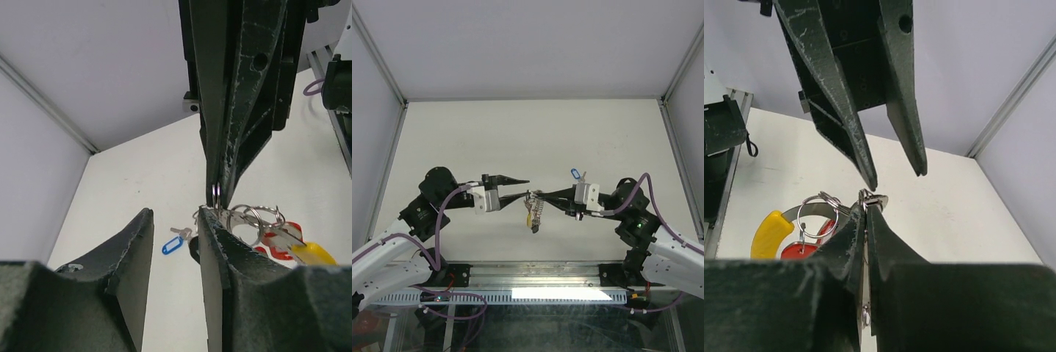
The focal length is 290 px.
In the comparison between the spot at [759, 142] and the yellow tag @ [770, 233], the closer to the camera is the yellow tag @ [770, 233].
Measured from the camera, the farther of the spot at [780, 48] and the spot at [718, 241] is the spot at [780, 48].
In camera coordinates, the spot at [952, 155] has a depth of 36 inches.
